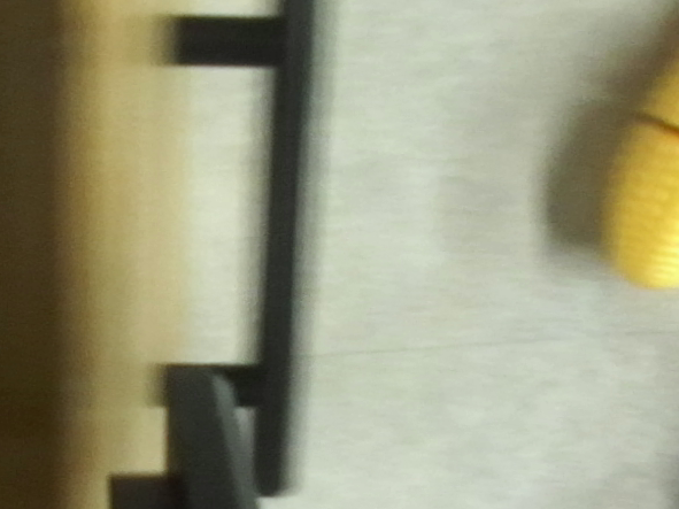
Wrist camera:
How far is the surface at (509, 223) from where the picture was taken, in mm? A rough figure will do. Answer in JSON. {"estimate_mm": 353}
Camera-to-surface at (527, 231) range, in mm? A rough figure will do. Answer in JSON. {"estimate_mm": 354}
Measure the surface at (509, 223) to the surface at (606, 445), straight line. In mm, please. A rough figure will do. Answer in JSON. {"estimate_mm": 74}
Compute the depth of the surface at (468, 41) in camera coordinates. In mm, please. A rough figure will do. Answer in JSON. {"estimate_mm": 338}
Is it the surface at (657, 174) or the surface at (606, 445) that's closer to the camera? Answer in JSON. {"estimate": "surface at (657, 174)"}
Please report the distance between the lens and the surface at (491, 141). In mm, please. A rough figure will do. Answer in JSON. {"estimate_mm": 346}
